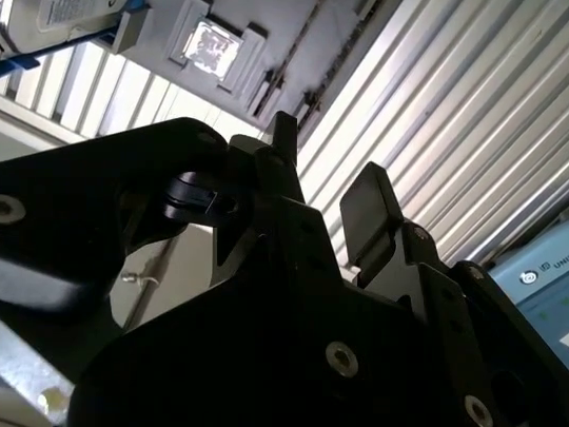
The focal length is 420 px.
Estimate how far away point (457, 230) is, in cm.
41.9
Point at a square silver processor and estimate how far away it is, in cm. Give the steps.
Pixel: (211, 50)
Edges: (189, 36), (233, 61)
Span in the image = sqrt((233 - 189)**2 + (61 - 36)**2) = 51 px
Physical span ~ 3.7 cm
Depth = focal length * physical span / span in the image = 420 * 3.7 / 51 = 30.5 cm
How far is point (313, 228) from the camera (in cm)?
9.0
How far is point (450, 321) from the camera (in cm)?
8.2
